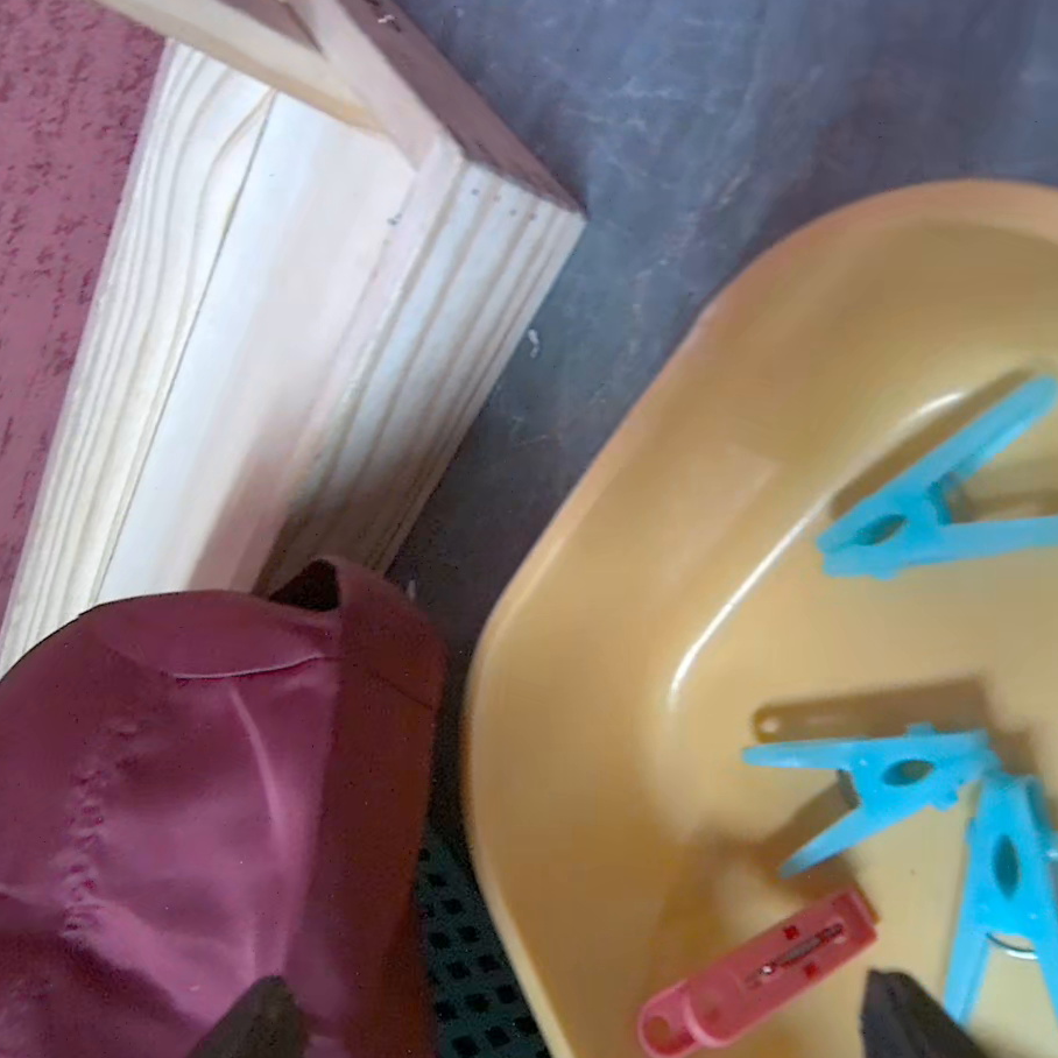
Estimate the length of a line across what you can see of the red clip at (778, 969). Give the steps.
Physical size ≈ 5.9 cm
Opposite edges: (641, 1049), (874, 914)
Size in pixels = √((874 − 641)² + (1049 − 914)²) = 269 px
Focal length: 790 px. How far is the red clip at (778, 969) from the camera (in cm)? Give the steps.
Depth = focal length × physical size / size in pixels = 790 × 5.9 / 269 = 17.3 cm
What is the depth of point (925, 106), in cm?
18.1
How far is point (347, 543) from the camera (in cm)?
29.6
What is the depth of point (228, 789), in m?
0.169
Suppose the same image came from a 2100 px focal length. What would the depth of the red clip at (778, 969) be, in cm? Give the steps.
Depth = focal length × physical size / size in pixels = 2100 × 5.9 / 269 = 46.1 cm
